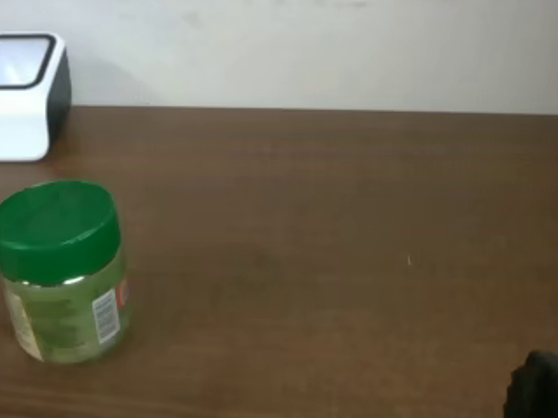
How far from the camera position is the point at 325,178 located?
49.8 centimetres

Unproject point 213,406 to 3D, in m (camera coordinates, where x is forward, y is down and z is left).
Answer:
(0.296, 0.101, 0.034)

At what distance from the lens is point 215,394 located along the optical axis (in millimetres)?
302

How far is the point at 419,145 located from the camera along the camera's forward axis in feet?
1.84

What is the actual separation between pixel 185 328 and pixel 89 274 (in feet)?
0.26

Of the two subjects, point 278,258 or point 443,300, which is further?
point 278,258

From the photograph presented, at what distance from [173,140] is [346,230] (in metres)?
0.21

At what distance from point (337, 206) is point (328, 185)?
1.27 inches

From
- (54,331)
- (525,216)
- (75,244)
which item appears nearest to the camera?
(75,244)

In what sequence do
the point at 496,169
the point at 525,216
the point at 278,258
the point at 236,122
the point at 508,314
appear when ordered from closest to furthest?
the point at 508,314 < the point at 278,258 < the point at 525,216 < the point at 496,169 < the point at 236,122

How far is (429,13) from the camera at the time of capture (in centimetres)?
56.9

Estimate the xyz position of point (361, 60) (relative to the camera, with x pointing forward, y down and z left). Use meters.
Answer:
(0.595, -0.157, -0.085)

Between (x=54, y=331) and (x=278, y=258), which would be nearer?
(x=54, y=331)

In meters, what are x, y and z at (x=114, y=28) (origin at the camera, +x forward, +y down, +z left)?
(0.574, -0.191, 0.175)

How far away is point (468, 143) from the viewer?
0.57 meters

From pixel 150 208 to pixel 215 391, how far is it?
0.19 m

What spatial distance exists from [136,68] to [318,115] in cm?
20.4

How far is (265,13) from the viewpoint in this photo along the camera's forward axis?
56.7cm

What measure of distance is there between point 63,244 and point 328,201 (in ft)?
0.81

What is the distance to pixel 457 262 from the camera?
40.8 cm

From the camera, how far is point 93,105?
0.62m

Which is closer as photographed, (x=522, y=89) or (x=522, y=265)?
(x=522, y=265)

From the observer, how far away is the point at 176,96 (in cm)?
61.6
